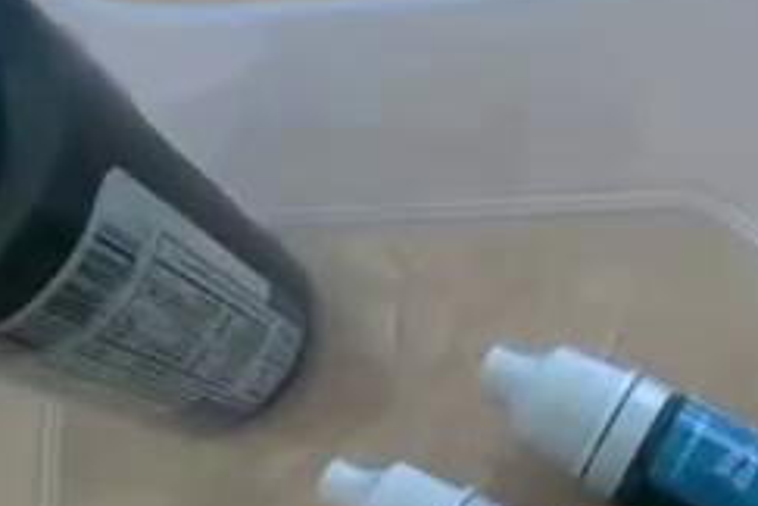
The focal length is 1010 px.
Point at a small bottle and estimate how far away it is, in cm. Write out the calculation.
Location: (690, 473)
Edges: (616, 505), (672, 393)
Size in pixels = √((672 − 616)² + (505 − 393)²) = 125 px
Real size ≈ 1.7 cm
Distance = focal length × real size ÷ size in pixels = 1010 × 1.7 ÷ 125 = 13.7 cm
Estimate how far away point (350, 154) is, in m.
0.16
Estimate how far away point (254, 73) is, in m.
0.17
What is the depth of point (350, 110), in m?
0.17
